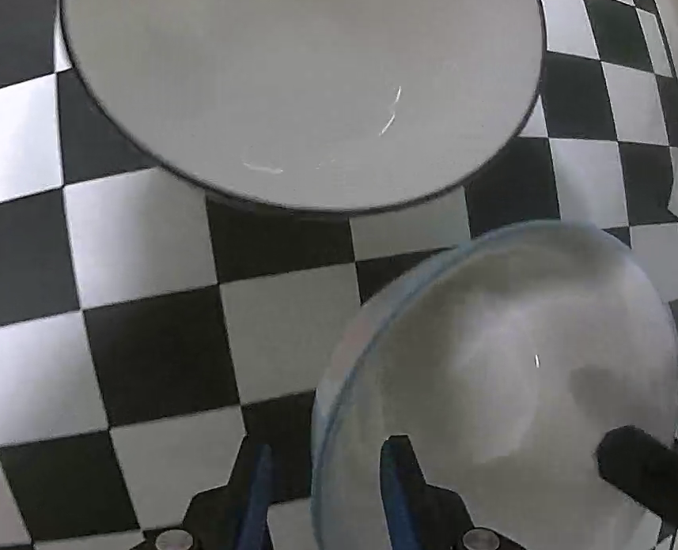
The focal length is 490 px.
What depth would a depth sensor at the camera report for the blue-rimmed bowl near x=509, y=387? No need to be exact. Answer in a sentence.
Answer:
The distance between the camera and the blue-rimmed bowl near x=509, y=387 comes out to 16cm.
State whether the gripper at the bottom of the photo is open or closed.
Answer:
The gripper is open, with a gap between its two fingers.
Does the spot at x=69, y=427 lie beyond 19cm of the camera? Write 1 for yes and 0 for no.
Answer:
0
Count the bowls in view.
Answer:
There are two bowls in view.
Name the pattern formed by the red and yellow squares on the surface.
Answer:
The squares form a checkerboard pattern, but they are black and white, not red and yellow.
